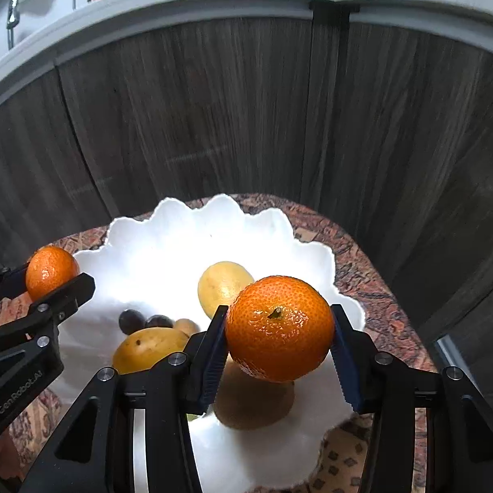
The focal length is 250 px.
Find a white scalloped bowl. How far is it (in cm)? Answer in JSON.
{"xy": [148, 266], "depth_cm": 24.8}
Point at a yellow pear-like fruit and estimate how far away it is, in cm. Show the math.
Position in the image: (224, 279)
Opposite edges: (200, 304), (240, 265)
Size in pixels = √((240 − 200)² + (304 − 265)²) = 56 px
True size ≈ 4.8 cm
Depth = focal length × true size ÷ size in pixels = 250 × 4.8 ÷ 56 = 21.4 cm
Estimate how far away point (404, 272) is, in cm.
32.8
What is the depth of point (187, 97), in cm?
31.3
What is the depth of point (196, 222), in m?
0.261
